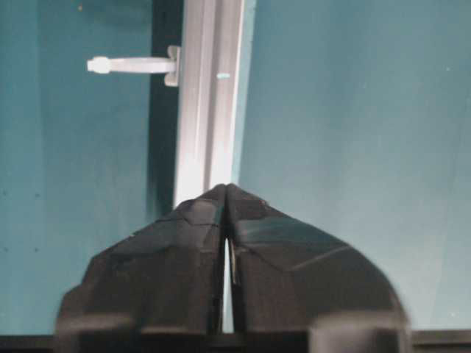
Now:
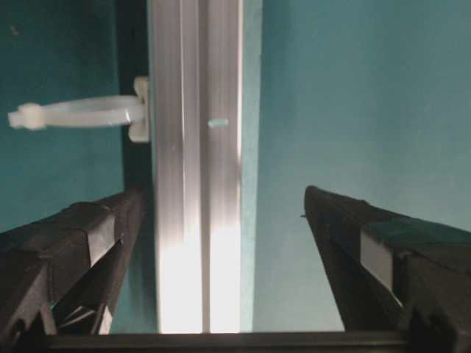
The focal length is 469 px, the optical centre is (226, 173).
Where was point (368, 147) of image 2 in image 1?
[322, 111]
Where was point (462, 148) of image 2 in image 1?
[387, 117]
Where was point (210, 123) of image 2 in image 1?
[218, 75]
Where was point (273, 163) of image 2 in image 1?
[255, 118]
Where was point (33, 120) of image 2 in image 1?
[101, 67]
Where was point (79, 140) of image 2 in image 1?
[119, 91]
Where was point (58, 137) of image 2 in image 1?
[104, 88]
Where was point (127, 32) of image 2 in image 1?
[160, 18]
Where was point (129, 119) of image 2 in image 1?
[165, 70]
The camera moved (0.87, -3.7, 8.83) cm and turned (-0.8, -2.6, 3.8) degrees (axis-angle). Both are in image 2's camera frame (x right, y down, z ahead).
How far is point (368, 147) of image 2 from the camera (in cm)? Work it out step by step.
Same point in image 1: (322, 111)
Lens distortion: small
With the camera's turn undone = (322, 111) rotated by (0.8, 2.6, -3.8) degrees = (340, 97)
Disparity in y = 97 - 147 = -50 px
Pixels from centre = 97 - 173 = -76 px
Depth = (focal length · move down - pixels from centre · move ahead) / disparity = (469 · (-3.7) - (-76) · 8.83) / (-50) = (-1735.3 - (-671.08)) / (-50) = -1064.22 / (-50) = 21.3 cm
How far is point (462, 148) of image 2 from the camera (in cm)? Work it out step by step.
Same point in image 1: (387, 117)
Lens distortion: small
With the camera's turn undone = (387, 117) rotated by (0.8, 2.6, -3.8) degrees = (407, 98)
Disparity in x = 407 - 462 = -55 px
Pixels from centre = 407 - 226 = 181 px
Depth = (focal length · move right - pixels from centre · move ahead) / disparity = (469 · 0.87 - 181 · 8.83) / (-55) = (408.03 - 1598.23) / (-55) = -1190.2 / (-55) = 21.6 cm
